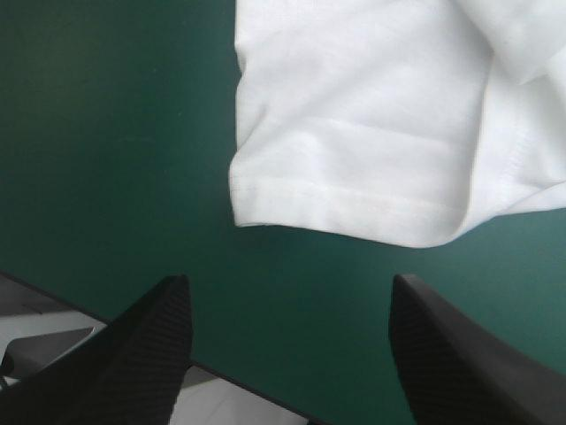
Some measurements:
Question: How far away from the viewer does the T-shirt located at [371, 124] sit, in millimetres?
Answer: Roughly 198 millimetres.

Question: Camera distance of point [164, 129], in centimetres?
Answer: Roughly 20.9 centimetres.

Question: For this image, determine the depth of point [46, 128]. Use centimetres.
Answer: Roughly 21.5 centimetres.

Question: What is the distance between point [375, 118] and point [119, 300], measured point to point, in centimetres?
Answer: Roughly 15.4 centimetres.

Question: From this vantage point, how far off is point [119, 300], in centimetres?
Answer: Roughly 22.3 centimetres.

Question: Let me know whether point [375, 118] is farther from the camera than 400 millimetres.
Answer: No.

